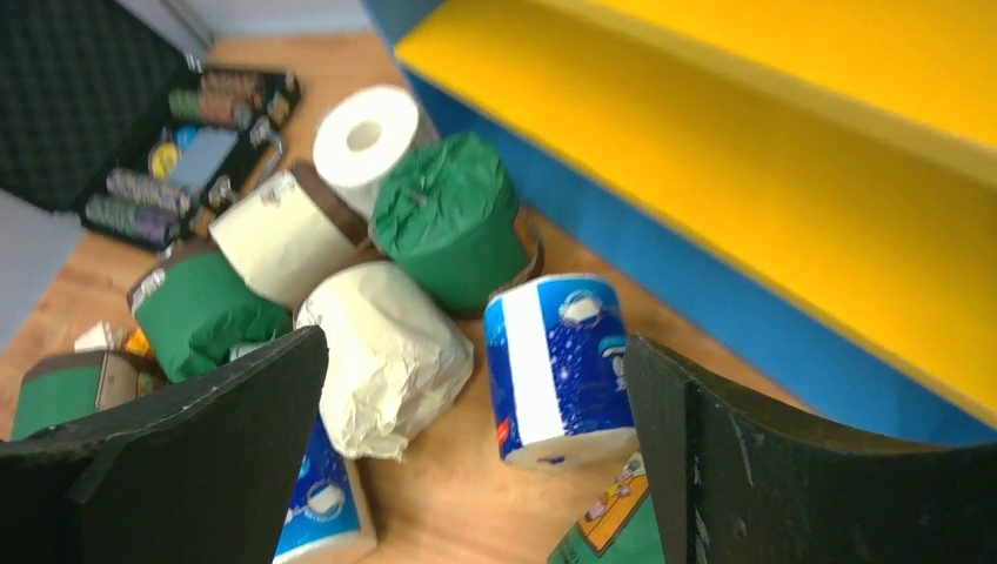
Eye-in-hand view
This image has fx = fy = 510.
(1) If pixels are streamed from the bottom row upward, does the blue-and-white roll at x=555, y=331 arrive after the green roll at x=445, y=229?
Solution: no
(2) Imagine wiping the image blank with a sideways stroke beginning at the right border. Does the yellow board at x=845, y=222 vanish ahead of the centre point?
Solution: yes
